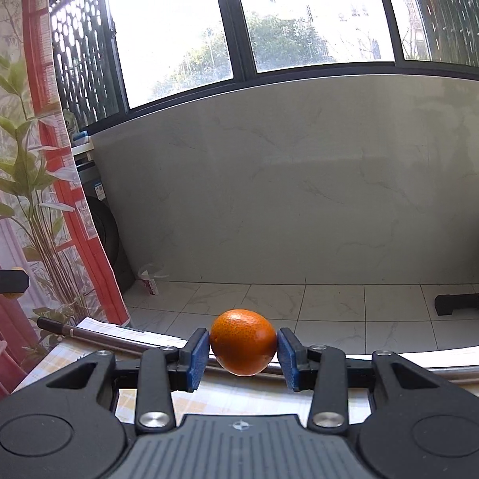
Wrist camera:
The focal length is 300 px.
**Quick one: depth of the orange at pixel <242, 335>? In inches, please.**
5.1 inches from the camera.

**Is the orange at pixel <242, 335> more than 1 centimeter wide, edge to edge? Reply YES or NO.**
YES

